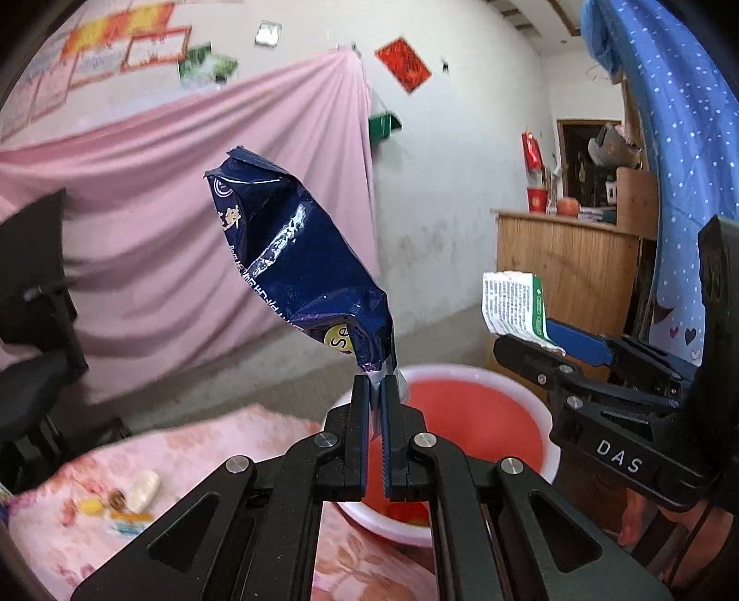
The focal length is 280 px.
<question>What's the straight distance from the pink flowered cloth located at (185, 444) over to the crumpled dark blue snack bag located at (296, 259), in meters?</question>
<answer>It's about 0.290 meters.</answer>
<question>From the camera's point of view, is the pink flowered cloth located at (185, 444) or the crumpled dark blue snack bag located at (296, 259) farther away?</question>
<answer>It's the pink flowered cloth.</answer>
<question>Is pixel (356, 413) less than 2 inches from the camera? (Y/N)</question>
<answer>N</answer>
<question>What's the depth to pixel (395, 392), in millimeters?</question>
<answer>It's roughly 105 millimeters from the lens.</answer>
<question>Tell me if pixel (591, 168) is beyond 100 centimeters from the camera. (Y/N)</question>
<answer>Y</answer>
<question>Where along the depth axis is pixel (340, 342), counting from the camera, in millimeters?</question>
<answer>It's 113 millimeters away.</answer>
